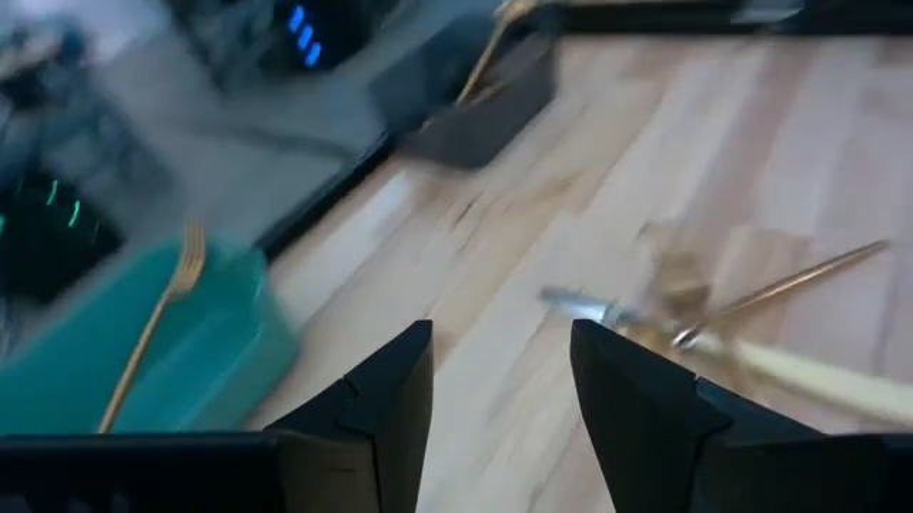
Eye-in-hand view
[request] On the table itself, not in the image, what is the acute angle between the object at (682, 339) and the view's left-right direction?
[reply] 19 degrees
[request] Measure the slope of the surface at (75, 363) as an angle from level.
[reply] 79 degrees
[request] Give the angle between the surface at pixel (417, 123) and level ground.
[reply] 90 degrees
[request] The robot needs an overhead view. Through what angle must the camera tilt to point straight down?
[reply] 47 degrees
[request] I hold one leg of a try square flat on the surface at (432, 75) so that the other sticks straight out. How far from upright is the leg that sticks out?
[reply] 82 degrees
